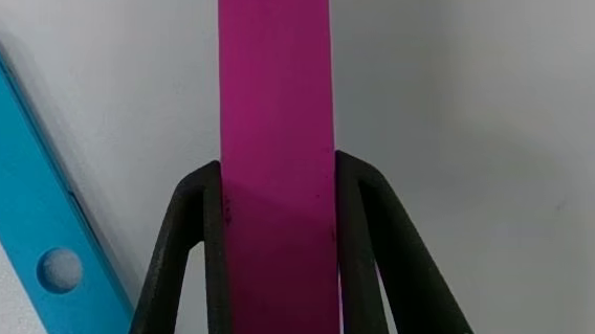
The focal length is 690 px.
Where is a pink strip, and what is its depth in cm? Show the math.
Pixel: (276, 88)
Opposite edges: (222, 193), (335, 188)
Size in pixels = √((335 - 222)² + (193 - 188)²) = 113 px
Real size ≈ 2.0 cm
Distance = focal length · real size / size in pixels = 690 · 2.0 / 113 = 12.2 cm
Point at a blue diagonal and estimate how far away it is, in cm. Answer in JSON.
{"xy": [20, 214], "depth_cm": 14.9}
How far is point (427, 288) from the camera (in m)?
0.10
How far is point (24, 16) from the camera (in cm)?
16.0
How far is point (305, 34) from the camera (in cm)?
12.4
